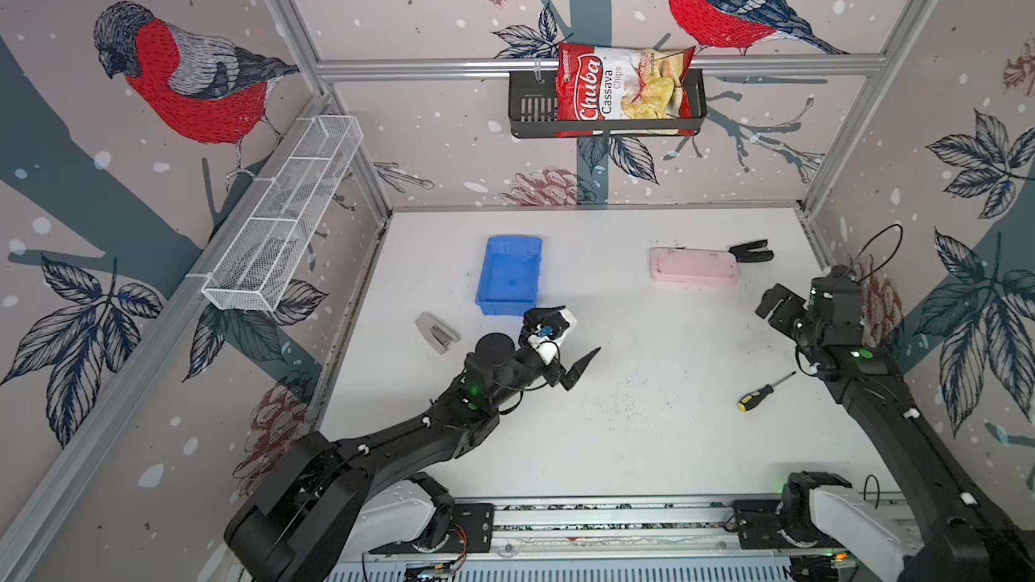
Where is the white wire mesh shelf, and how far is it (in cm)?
(286, 202), 81.4 cm
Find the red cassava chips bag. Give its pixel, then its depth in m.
(597, 81), 0.885 m
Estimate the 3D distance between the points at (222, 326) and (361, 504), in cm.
47.6
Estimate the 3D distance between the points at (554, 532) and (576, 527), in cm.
3.8
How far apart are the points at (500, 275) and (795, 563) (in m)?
0.793
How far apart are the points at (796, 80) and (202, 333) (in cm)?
122.0
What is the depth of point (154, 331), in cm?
58.3
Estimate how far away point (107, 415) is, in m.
0.510
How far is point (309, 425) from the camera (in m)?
0.910
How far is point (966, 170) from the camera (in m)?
0.759
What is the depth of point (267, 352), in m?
0.819
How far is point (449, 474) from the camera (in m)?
0.824
